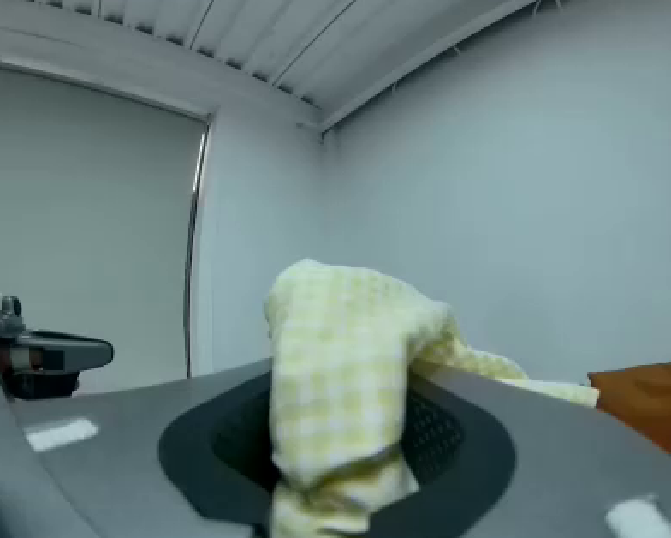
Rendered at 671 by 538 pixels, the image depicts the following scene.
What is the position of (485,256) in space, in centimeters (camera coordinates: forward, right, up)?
(125.5, 79.7, 5.2)

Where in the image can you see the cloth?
(336,381)

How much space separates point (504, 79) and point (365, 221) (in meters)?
1.33

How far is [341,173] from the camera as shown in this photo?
2.10 metres

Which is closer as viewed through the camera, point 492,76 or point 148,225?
point 492,76

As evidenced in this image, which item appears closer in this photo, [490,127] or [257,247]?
[490,127]

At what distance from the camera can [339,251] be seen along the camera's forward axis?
208.7 cm

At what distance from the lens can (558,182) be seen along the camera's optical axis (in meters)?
0.95

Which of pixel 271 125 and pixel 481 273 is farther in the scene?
pixel 271 125

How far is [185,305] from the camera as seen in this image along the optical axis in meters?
1.56

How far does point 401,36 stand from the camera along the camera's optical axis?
1313 mm

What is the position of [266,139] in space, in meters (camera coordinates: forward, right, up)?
(1.822, -0.552, 0.989)

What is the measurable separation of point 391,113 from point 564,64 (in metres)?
1.20

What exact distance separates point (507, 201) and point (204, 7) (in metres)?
2.13

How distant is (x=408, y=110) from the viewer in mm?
1586

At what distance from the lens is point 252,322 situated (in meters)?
1.63

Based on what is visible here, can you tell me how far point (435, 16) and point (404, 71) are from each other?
0.43 meters

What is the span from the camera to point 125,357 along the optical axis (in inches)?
51.11
